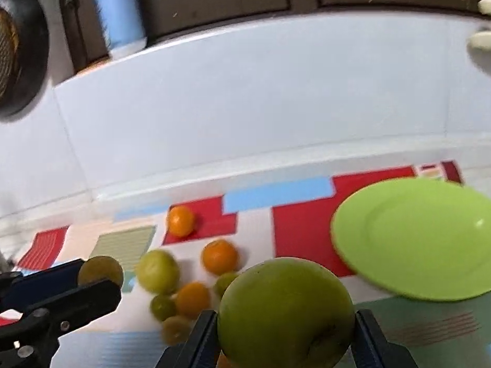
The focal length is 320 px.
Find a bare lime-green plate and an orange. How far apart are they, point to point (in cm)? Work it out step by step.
Bare lime-green plate: pixel (424, 239), depth ≈ 34.2 cm
Orange: pixel (218, 258), depth ≈ 33.3 cm
Difference across the image ≈ 22.9 cm
Depth difference = 34.2 - 33.3 = 0.9 cm
Distance = √(difference across the image² + depth difference²) = √(22.9² + 0.9²) = 22.9 cm
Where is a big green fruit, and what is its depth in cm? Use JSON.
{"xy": [285, 321], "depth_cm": 9.4}
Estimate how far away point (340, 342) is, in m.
0.103
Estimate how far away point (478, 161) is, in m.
0.464
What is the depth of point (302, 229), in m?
0.395
